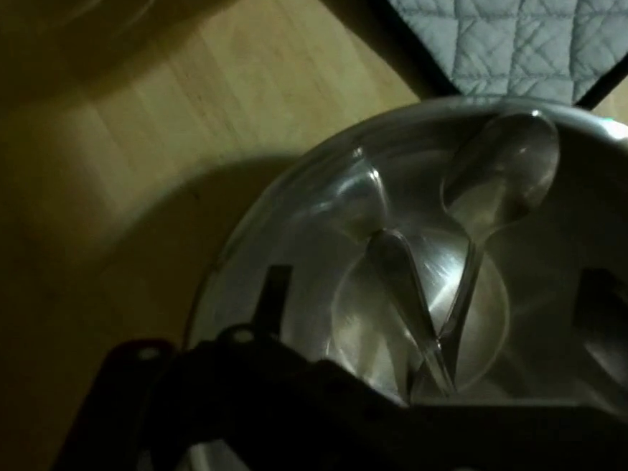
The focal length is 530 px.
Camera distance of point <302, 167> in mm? About 194 millimeters
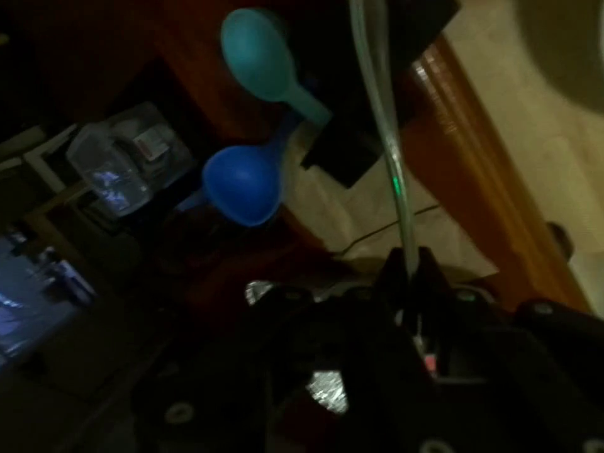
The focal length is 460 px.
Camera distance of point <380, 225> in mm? About 474 millimeters
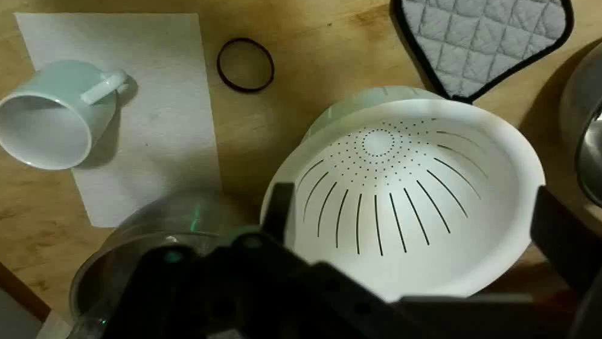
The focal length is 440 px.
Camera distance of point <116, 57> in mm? About 473 millimeters
